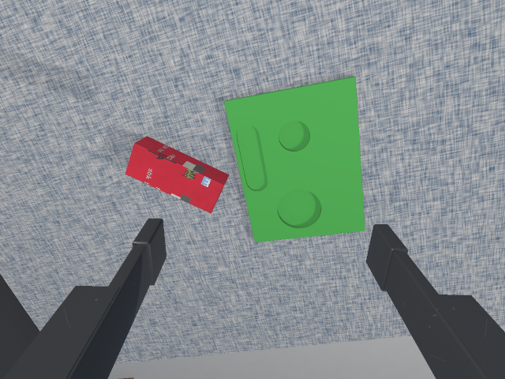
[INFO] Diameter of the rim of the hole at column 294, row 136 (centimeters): 3.4 centimeters
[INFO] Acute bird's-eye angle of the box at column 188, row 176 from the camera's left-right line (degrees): 25°
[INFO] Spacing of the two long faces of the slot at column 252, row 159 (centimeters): 2.5 centimeters
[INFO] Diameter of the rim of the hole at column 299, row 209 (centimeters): 5.2 centimeters
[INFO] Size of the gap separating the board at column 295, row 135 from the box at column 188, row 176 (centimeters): 1.4 centimeters
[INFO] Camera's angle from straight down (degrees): 24°
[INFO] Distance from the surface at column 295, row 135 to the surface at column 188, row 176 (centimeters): 12.4 centimeters
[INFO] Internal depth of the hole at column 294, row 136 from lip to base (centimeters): 0.6 centimeters
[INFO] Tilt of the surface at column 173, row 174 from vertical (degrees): 90°
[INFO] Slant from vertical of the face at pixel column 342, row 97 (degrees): 90°
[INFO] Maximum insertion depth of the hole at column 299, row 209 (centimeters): 0.6 centimeters
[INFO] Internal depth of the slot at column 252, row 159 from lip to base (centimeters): 0.3 centimeters
